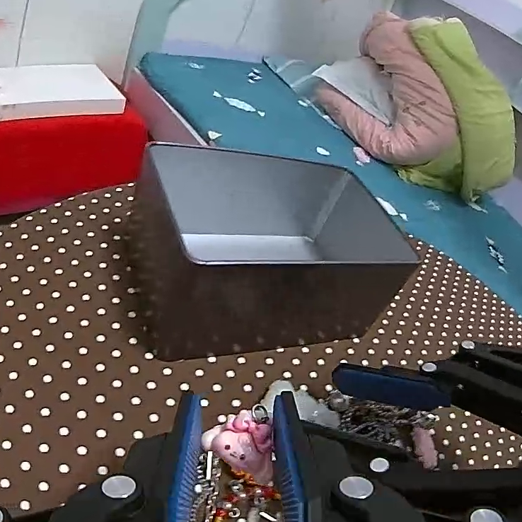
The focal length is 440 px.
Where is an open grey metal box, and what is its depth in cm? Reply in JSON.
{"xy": [271, 237], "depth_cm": 30.8}
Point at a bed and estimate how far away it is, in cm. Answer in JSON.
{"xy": [378, 173], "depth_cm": 121.8}
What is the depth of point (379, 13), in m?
1.240
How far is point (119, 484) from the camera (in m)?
0.079
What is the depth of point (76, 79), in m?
1.111
